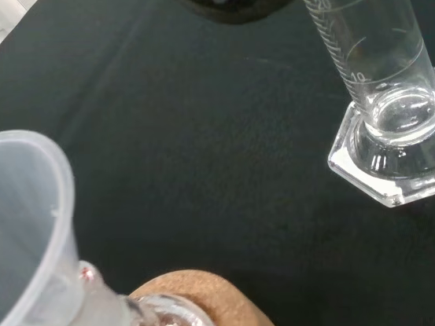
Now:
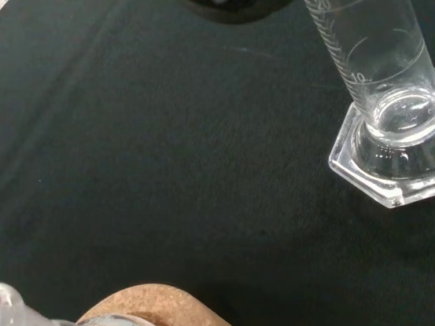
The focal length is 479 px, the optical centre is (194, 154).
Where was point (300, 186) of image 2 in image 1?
[319, 187]
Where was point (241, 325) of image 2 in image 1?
[266, 308]
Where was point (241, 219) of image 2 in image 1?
[264, 216]
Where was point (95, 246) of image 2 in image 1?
[130, 238]
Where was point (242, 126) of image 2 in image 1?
[265, 131]
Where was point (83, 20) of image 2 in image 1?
[109, 27]
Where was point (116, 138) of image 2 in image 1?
[146, 140]
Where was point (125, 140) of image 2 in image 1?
[154, 142]
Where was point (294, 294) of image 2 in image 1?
[314, 282]
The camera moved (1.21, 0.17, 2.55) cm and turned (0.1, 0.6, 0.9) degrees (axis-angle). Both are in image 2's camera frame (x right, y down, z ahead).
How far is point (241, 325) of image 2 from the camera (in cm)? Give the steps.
In image 1: (266, 308)
Lens distortion: small
Corrected for the turn = (266, 308) rotated by (-0.1, -0.6, -0.9) degrees = (263, 308)
Shift in x = 263 - 241 = 22 px
Pixels from centre = 263 - 194 = 69 px
Depth = (focal length · move right - pixels from centre · move ahead) / shift = (479 · 1.21 - 69 · 2.55) / 22 = (579.59 - 175.95) / 22 = 403.64 / 22 = 18.3 cm
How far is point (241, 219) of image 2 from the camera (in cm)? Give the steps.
In image 1: (264, 216)
Lens distortion: small
Corrected for the turn = (264, 216) rotated by (-0.1, -0.6, -0.9) degrees = (260, 216)
Shift in x = 260 - 241 = 19 px
Pixels from centre = 260 - 194 = 66 px
Depth = (focal length · move right - pixels from centre · move ahead) / shift = (479 · 1.21 - 66 · 2.55) / 19 = (579.59 - 168.3) / 19 = 411.29 / 19 = 21.6 cm
